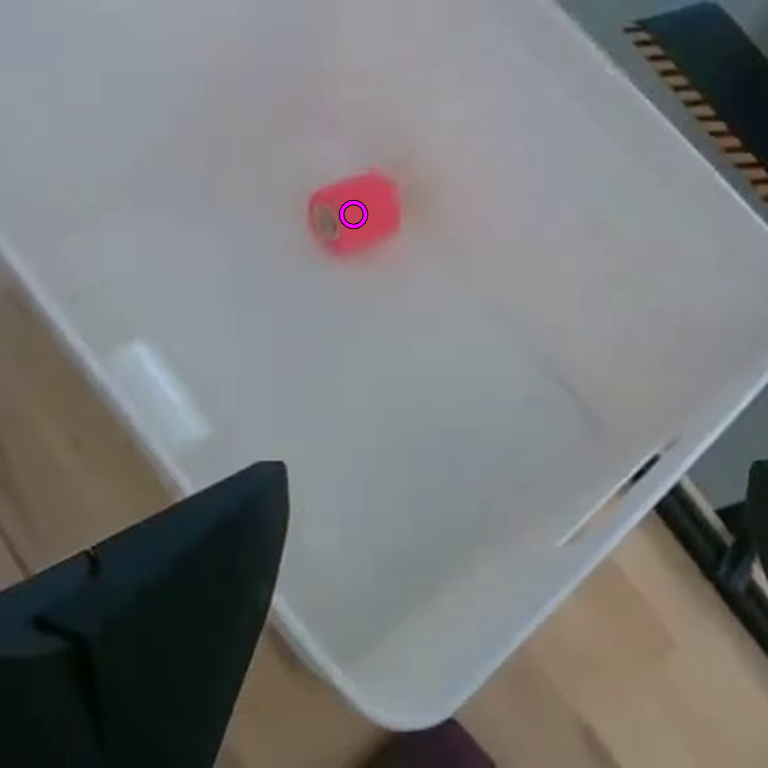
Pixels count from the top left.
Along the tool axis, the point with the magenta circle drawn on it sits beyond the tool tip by 0.407 metres.
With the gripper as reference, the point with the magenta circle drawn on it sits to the left.
